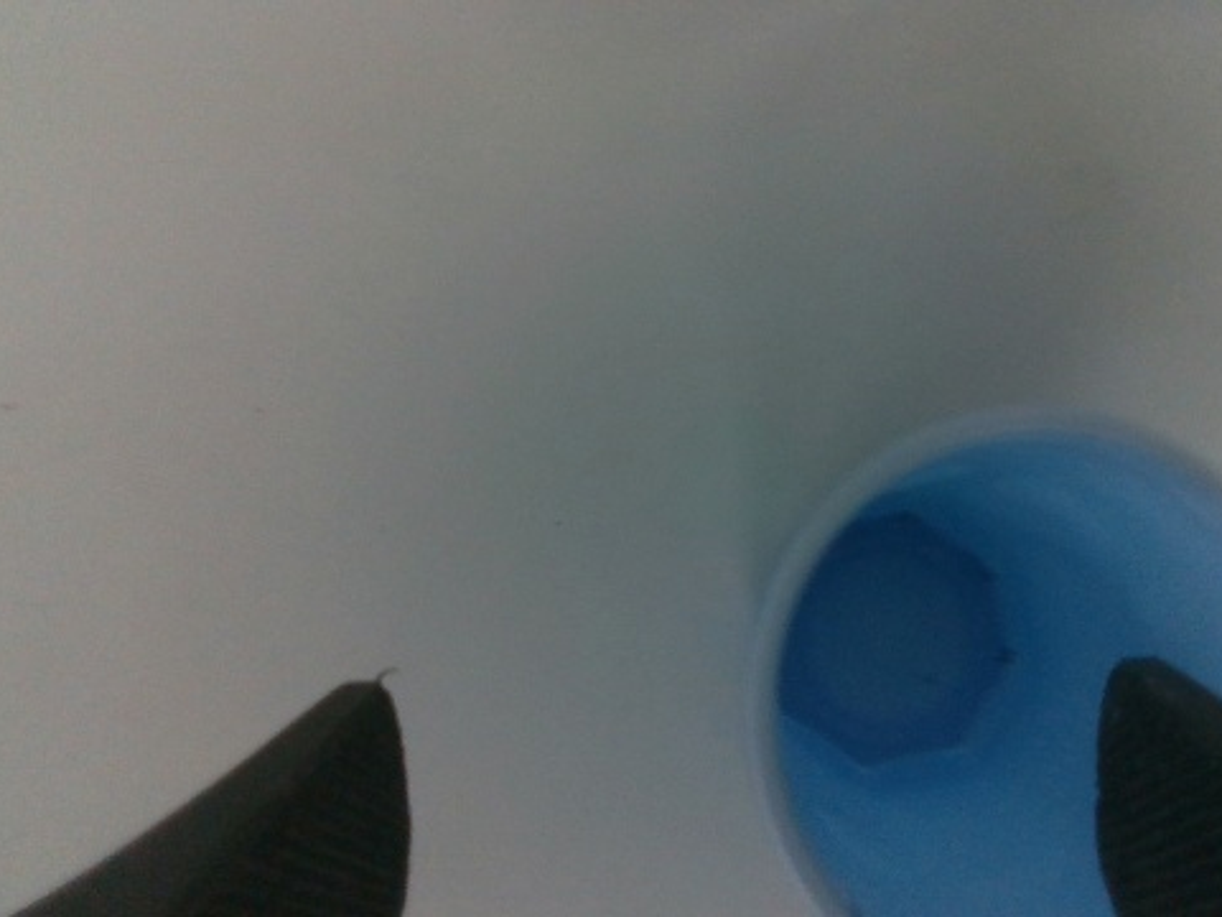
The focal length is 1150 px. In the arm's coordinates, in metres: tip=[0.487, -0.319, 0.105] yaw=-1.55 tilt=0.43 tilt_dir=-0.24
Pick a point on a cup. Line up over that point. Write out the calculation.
Cup: pixel (1022, 668)
Spot straight below the gripper: (693, 641)
Error right in the image ≈ 0.059 m
Error up in the image ≈ -0.008 m
Image right, in the arm's axes = (cos(yaw), sin(yaw)) = (cos(-1.55), sin(-1.55)) = (0.021, -1.000)
Image up, in the arm's axes = (-sin(yaw), cos(yaw)) = (1.000, 0.021)
Move = error right * image right + error up * image up = 0.059 * (0.021, -1.000) + (-0.008) * (1.000, 0.021) = (-0.007, -0.059) m
Target = tip + move = (0.487, -0.319) + (-0.007, -0.059) = (0.480, -0.378) m
Distance to move = sqrt((-0.007)^2 + (-0.059)^2) = 0.059 m
Lined up to begin with (within 0.02 m)? 0.059 >= 0.02, so no
